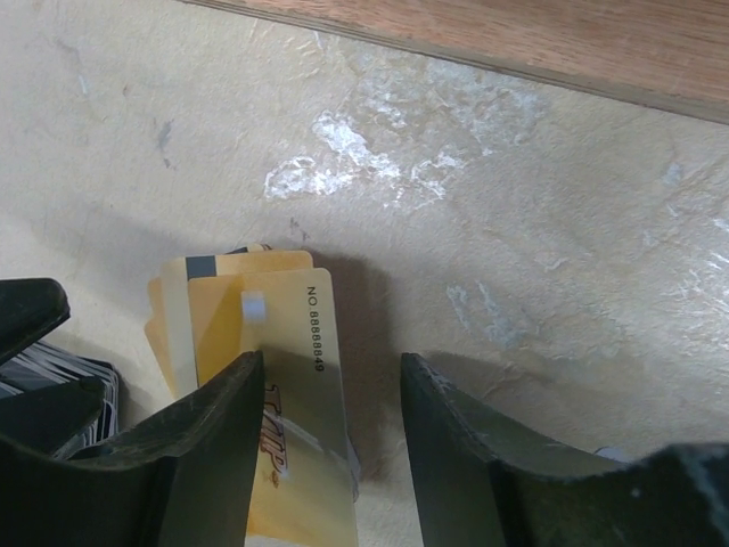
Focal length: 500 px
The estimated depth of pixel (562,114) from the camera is 13 cm.
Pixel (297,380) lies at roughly 14 cm from the camera.
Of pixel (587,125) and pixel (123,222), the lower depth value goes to pixel (587,125).
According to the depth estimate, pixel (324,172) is 16 cm from the camera.
